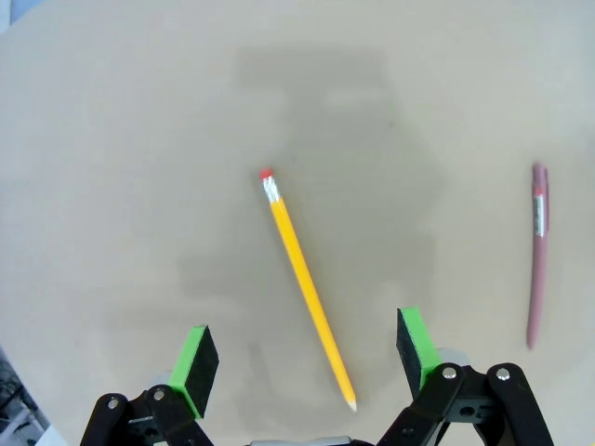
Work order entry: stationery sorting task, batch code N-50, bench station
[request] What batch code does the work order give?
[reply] N-50
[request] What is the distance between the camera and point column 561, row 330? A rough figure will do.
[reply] around 21 cm
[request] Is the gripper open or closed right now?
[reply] It's open.
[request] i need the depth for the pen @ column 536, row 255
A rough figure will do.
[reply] around 19 cm
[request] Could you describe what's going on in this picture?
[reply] A yellow pencil with a red eraser and a pinkish capped pen lie on a plain, pale surface. Two black gripper fingers with green edges reach in from the bottom, and a soft shadow falls across the middle.
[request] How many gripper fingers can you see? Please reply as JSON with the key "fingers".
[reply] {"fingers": 2}
